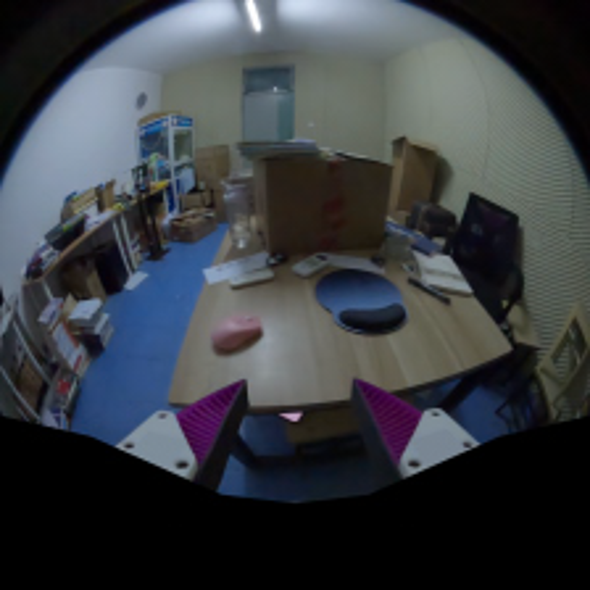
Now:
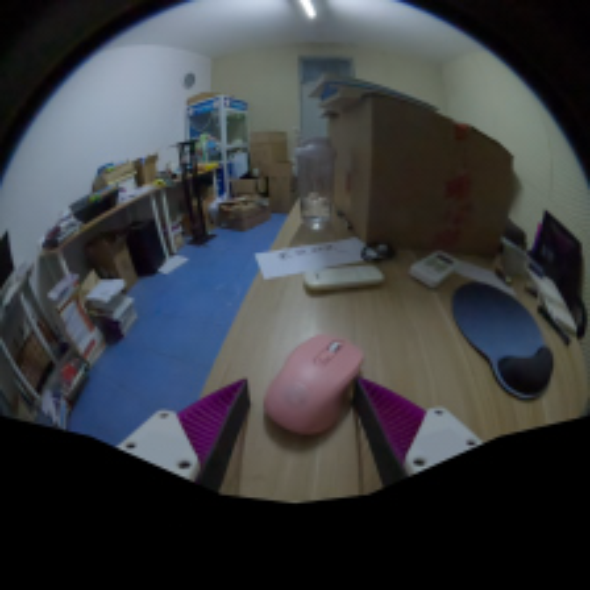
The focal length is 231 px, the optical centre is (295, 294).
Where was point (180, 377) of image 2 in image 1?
[157, 374]
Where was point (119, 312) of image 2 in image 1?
[99, 327]
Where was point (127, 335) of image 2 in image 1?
[107, 348]
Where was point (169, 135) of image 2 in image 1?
[124, 157]
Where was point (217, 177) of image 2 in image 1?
[167, 194]
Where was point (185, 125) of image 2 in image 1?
[137, 145]
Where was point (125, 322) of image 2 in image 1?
[104, 336]
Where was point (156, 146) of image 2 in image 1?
[113, 170]
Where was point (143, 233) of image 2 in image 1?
[108, 255]
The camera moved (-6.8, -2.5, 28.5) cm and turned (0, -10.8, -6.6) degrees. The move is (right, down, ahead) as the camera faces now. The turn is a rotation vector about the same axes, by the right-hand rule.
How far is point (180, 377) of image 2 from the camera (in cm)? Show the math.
In image 1: (157, 374)
Lens distortion: too large to triangulate
Depth by eye ≈ 101.1 cm
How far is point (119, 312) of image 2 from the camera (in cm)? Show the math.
In image 1: (99, 327)
Lens distortion: too large to triangulate
Depth by eye ≈ 114.5 cm
